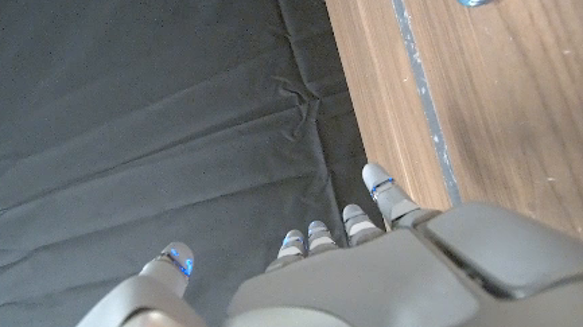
### What's the distance to the spot at x=333, y=41 from the camera position? Answer in a sentence.
Seen from the camera, the spot at x=333, y=41 lies at a depth of 51.3 cm.

### Is the spot at x=208, y=50 in front of the spot at x=575, y=176, as seen from the camera?
No

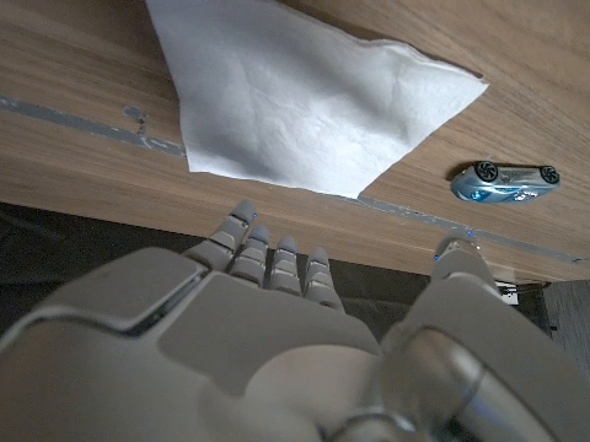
### What's the distance to the napkin at pixel x=294, y=98 from the camera position? Answer in a sentence.
Seen from the camera, the napkin at pixel x=294, y=98 lies at a depth of 14.6 cm.

### Is the spot at x=568, y=122 in front of the spot at x=63, y=149, as seen from the camera?
Yes

